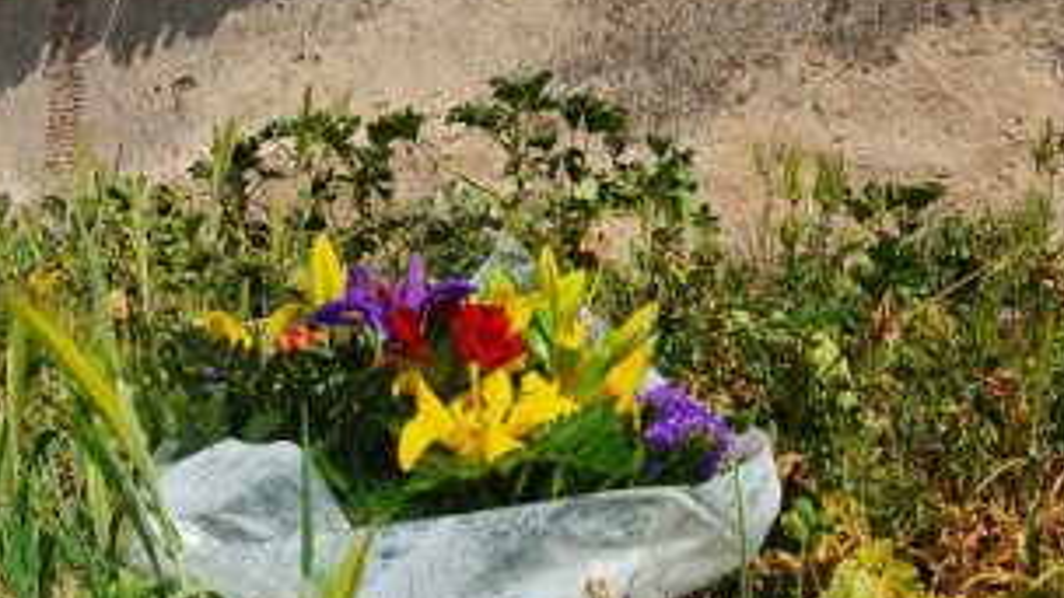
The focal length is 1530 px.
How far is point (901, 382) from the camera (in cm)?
143.9
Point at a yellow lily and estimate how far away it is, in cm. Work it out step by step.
Location: (481, 417)
Endpoints: (397, 438), (572, 400)
Apparent size = √((572 − 397)² + (438 − 400)²) = 179 px
True size ≈ 12.7 cm
Depth = focal length × true size / apparent size = 1530 × 12.7 / 179 = 108.6 cm
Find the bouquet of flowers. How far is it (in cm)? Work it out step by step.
Location: (449, 491)
Endpoints: (176, 442), (757, 540)
Apparent size = √((757 − 176)² + (540 − 442)²) = 589 px
True size ≈ 41.7 cm
Depth = focal length × true size / apparent size = 1530 × 41.7 / 589 = 108.3 cm
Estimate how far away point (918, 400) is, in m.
1.398
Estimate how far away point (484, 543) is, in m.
1.038
